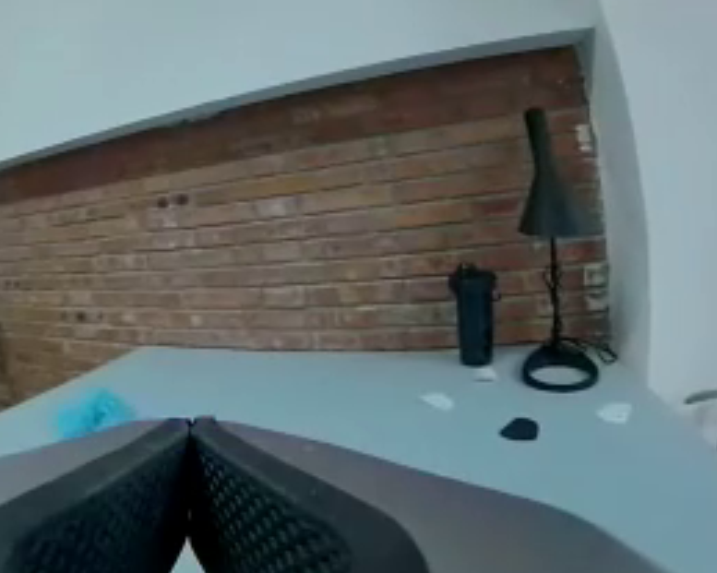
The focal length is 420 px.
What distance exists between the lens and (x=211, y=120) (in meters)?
1.026

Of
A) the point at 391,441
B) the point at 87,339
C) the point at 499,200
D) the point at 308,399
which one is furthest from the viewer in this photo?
the point at 87,339

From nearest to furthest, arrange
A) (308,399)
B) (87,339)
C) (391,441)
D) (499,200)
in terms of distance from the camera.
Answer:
(391,441), (308,399), (499,200), (87,339)

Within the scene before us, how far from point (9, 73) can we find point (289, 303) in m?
1.188

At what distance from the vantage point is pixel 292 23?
2.731ft

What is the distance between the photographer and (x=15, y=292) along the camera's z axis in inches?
48.12

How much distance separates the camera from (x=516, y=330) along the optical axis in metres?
1.036

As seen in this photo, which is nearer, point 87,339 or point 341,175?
point 341,175

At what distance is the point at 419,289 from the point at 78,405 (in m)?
0.777

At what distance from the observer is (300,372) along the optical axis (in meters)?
0.962

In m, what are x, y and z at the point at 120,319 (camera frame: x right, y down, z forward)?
(-0.723, 0.127, 1.168)

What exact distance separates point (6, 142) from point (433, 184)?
4.275 feet

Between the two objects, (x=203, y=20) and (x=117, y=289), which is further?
(x=117, y=289)

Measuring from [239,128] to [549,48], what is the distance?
0.789 meters

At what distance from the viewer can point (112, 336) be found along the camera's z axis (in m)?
1.182

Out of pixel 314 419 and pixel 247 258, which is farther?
pixel 247 258

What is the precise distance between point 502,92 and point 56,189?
136.3 centimetres

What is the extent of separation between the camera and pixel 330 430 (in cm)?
69.7

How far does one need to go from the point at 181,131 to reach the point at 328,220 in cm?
48.9

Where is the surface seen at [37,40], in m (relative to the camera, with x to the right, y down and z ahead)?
(-0.954, -0.769, 0.890)

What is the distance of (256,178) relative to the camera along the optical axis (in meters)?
1.042

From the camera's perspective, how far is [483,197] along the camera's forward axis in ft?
3.256

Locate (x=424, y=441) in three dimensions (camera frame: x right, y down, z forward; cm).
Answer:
(10.5, 22.9, 65.2)
